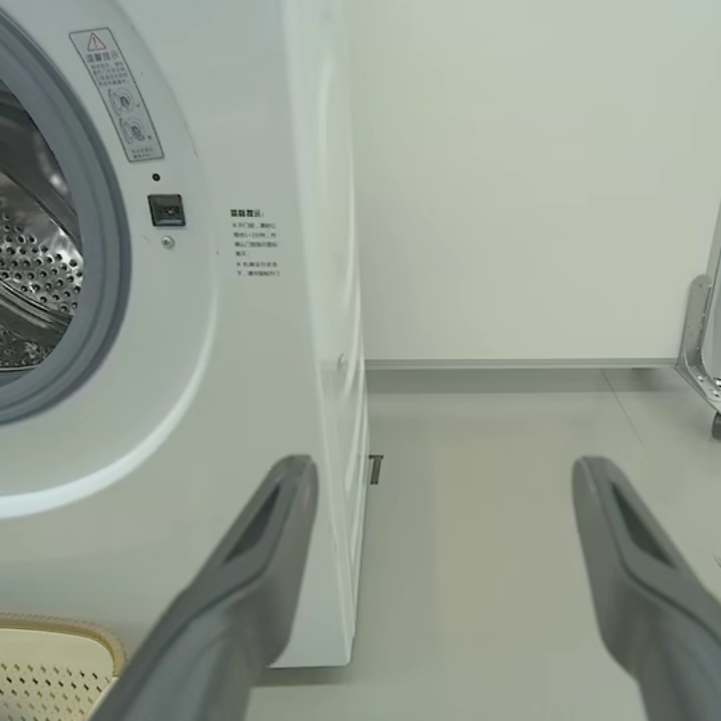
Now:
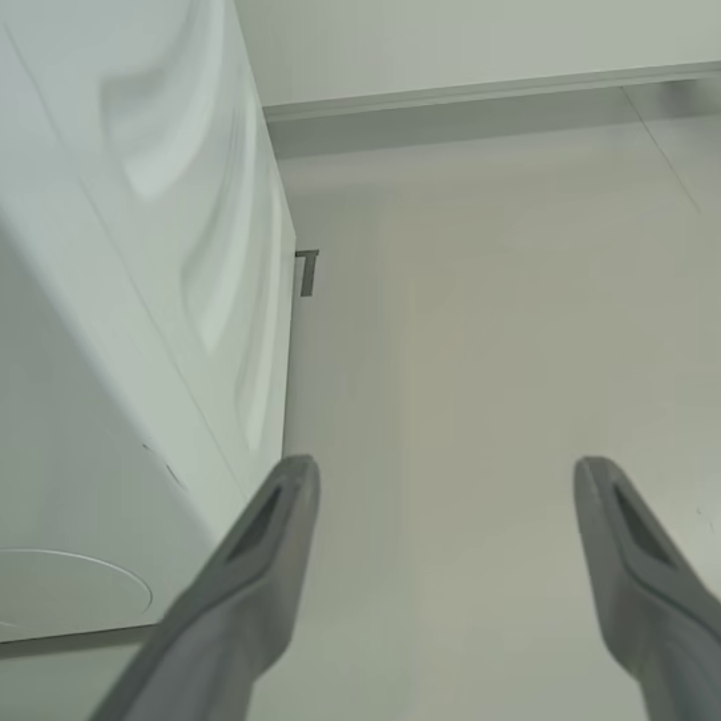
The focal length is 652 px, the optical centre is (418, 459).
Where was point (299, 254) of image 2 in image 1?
[371, 456]
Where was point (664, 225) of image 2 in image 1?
[625, 461]
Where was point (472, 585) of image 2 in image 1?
[483, 668]
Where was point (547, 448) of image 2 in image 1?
[537, 591]
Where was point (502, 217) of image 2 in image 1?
[513, 446]
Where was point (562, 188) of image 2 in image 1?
[556, 431]
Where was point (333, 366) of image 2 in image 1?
[393, 528]
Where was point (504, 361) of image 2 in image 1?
[511, 535]
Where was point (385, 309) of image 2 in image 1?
[430, 496]
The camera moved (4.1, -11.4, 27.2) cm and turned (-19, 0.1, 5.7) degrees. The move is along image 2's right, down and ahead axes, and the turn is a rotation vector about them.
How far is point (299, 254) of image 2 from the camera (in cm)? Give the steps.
In image 1: (371, 456)
Lens distortion: small
With the camera's turn undone = (371, 456) rotated by (19, -0.1, -5.7) degrees = (356, 237)
Parallax in x = 356 - 299 = 57 px
Pixels from centre = 356 - 418 = -62 px
Depth = (focal length × move right - pixels from centre × move ahead) / parallax = (652 × 4.1 - (-62) × 27.2) / 57 = (2673.2 - (-1686.4)) / 57 = 4359.6 / 57 = 76.5 cm
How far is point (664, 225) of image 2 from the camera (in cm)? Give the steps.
In image 1: (625, 461)
Lens distortion: small
With the camera's turn undone = (625, 461) rotated by (19, -0.1, -5.7) degrees = (624, 215)
Parallax in x = 624 - 664 = -40 px
Pixels from centre = 624 - 418 = 206 px
Depth = (focal length × move right - pixels from centre × move ahead) / parallax = (652 × 4.1 - 206 × 27.2) / (-40) = (2673.2 - 5603.2) / (-40) = -2930 / (-40) = 73.2 cm
